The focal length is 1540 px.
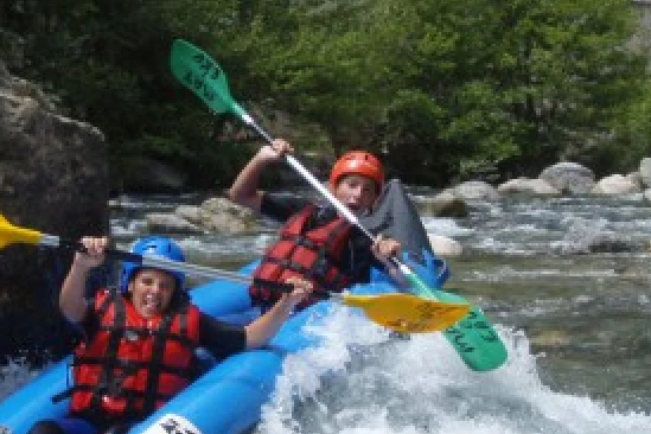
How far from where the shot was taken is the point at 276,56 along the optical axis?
1375 centimetres

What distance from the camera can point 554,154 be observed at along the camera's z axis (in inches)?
643

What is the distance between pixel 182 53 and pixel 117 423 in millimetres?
3161

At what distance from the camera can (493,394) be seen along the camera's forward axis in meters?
5.77

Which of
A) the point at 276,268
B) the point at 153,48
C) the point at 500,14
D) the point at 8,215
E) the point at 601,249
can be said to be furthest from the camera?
the point at 500,14

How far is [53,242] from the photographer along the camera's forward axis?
4.63 m

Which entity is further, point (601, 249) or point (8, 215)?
point (601, 249)

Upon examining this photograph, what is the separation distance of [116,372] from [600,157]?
1209 cm

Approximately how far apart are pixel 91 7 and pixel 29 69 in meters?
0.97

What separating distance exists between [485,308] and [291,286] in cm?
286

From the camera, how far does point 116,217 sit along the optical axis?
439 inches

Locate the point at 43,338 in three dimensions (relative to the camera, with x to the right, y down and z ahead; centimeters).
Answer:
(-97, 42, 524)

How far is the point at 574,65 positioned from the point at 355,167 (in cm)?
1028

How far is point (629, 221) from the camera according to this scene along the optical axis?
12383 millimetres

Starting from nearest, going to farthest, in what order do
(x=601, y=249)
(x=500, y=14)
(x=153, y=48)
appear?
(x=601, y=249), (x=153, y=48), (x=500, y=14)

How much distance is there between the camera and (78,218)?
515 cm

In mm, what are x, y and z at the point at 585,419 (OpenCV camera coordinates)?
(942, 736, 5751)

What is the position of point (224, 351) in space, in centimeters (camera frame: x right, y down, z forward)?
(-34, 45, 521)

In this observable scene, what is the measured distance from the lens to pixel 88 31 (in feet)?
42.2

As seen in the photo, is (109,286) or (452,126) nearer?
(109,286)

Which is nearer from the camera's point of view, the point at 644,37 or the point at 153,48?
the point at 153,48

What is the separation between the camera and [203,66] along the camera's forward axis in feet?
25.3

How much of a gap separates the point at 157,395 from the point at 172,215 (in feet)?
20.4
